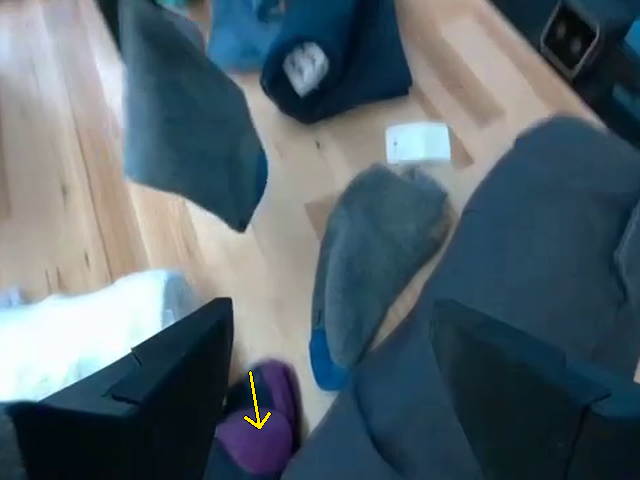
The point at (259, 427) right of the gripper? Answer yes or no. No.
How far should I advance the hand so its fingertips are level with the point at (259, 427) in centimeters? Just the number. 10.1
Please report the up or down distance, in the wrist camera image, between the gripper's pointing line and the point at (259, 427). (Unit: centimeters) 12.9 down
